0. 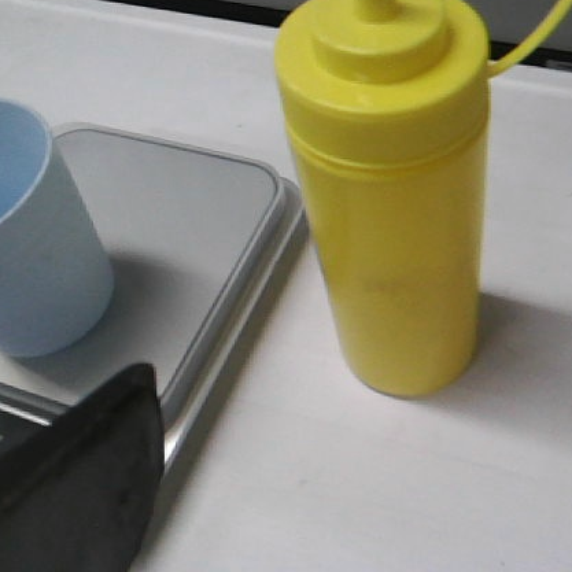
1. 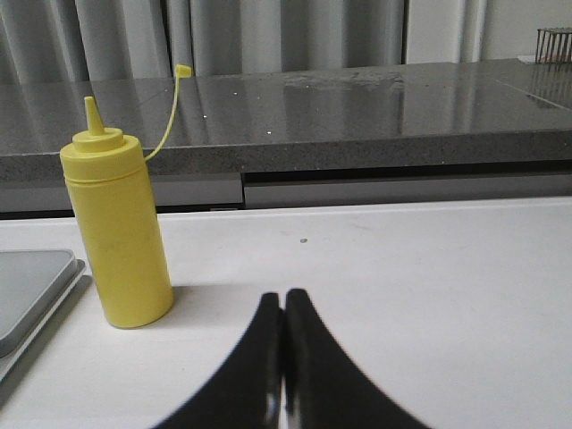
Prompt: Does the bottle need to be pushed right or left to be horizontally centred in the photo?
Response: Right

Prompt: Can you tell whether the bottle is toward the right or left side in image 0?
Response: Right

